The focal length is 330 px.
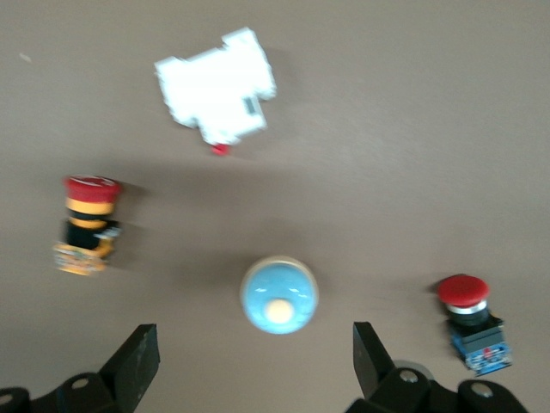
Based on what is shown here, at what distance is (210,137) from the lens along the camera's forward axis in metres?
0.245

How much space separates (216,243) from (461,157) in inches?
8.72

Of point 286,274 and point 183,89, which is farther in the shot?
point 286,274

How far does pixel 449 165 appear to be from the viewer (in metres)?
0.280

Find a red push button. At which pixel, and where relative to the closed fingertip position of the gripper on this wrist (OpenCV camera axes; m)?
[470,323], offset (0.172, 0.037, 0.111)

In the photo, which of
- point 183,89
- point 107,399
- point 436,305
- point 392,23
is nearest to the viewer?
point 107,399

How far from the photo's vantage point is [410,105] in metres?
0.273

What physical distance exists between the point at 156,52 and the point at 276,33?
0.098 m

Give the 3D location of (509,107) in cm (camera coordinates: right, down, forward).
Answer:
(19.2, -8.3, 27.2)

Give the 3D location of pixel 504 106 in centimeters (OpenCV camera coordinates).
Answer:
(18.8, -8.4, 27.2)

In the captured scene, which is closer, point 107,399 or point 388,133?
point 107,399

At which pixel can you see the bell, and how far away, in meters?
(278, 293), 0.267 meters

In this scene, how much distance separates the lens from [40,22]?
26.4 cm

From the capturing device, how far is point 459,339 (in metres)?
0.281

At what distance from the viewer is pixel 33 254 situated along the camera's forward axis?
294mm

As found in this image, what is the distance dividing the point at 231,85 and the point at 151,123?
8.3 centimetres

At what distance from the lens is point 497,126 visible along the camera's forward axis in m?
0.275

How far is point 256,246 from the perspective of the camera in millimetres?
292

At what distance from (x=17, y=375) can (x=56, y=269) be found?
0.375 ft
